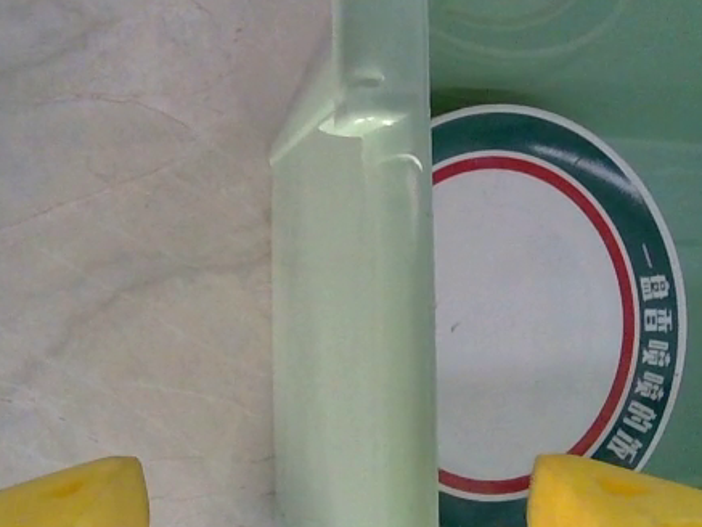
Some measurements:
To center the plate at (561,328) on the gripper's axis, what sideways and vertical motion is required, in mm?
To center the plate at (561,328) on the tool axis, the gripper moves 105 mm right and 87 mm down.
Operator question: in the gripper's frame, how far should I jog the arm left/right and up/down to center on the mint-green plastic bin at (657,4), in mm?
The sideways and vertical offset from the gripper's axis to the mint-green plastic bin at (657,4) is 98 mm right and 57 mm up.
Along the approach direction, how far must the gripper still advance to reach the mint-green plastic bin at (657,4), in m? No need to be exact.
0.14 m forward.
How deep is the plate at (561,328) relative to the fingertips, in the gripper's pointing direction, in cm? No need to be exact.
18 cm or so.
